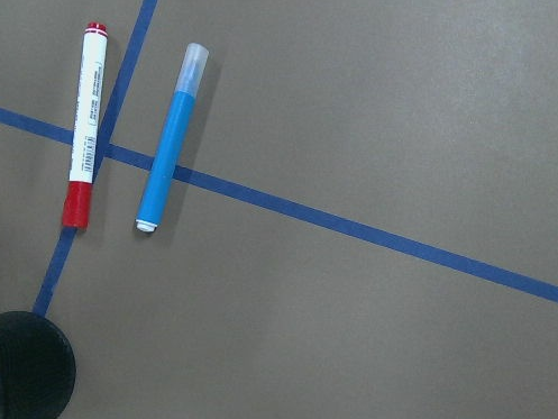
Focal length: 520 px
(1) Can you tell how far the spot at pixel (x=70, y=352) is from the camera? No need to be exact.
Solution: 343 millimetres
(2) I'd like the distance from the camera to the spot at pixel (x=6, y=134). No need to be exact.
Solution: 366 millimetres
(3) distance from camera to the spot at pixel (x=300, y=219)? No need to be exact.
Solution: 355 millimetres
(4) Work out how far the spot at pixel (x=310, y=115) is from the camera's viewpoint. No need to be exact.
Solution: 364 millimetres
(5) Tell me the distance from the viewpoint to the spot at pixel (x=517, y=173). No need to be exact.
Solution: 357 millimetres
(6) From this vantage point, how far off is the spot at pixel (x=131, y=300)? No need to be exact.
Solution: 350 millimetres
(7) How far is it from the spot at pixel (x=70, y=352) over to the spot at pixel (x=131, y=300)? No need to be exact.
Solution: 53 millimetres
